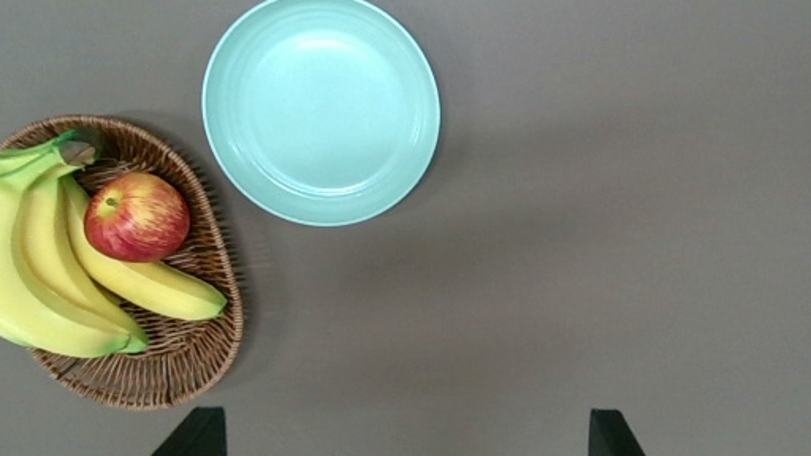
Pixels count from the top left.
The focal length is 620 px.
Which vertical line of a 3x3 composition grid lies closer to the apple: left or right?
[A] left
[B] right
A
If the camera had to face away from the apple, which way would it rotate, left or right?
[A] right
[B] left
A
